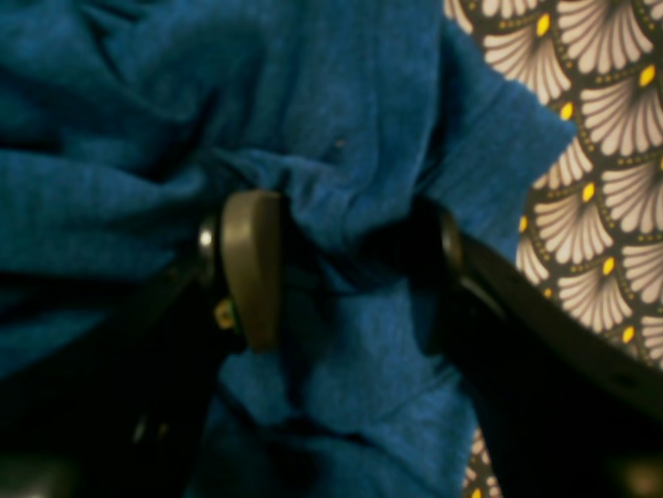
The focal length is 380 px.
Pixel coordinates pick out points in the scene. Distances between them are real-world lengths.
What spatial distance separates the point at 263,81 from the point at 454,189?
0.176 feet

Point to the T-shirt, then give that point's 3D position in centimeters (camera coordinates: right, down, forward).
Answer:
(73, 194), at (-5.6, -1.2, 8.4)

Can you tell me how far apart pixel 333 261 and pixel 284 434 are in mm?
50

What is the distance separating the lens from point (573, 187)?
12.6 centimetres

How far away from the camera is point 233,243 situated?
0.245 ft

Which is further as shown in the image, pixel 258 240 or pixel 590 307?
pixel 590 307

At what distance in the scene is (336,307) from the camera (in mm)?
100

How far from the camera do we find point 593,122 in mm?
123

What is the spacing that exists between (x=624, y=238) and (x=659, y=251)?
0.045 ft

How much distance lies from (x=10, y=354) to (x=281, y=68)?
92mm

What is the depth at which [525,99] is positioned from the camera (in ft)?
0.30

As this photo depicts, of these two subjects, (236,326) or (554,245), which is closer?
(236,326)

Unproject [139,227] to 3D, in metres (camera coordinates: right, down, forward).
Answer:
(-0.045, -0.005, 0.090)

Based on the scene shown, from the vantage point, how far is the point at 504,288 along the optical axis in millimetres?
70

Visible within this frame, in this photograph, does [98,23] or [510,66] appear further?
[510,66]

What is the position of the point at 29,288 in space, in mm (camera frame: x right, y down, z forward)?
(-70, 9, 90)

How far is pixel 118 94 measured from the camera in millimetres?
83

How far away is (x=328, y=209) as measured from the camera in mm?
92
